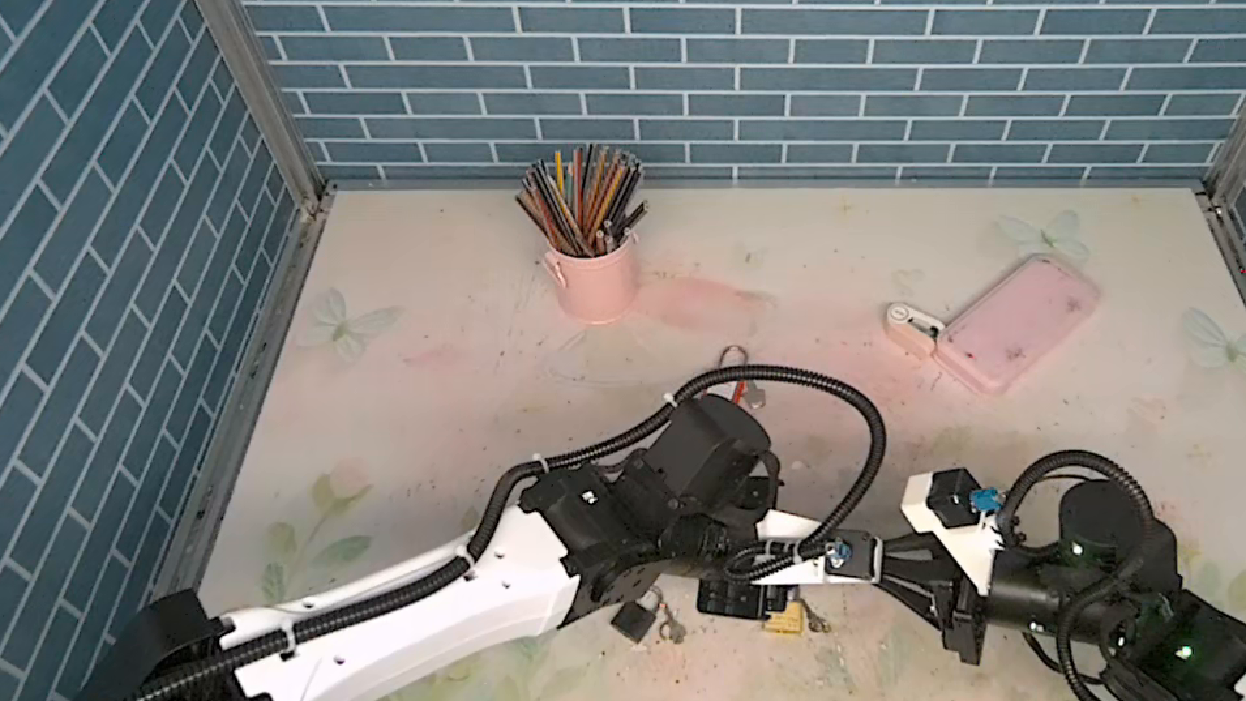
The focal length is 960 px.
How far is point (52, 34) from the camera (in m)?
0.803
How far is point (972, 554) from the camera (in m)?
0.673
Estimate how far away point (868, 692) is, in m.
0.845
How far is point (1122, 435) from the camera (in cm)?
101.8
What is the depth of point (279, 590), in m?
0.902
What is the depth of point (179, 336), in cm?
98.3
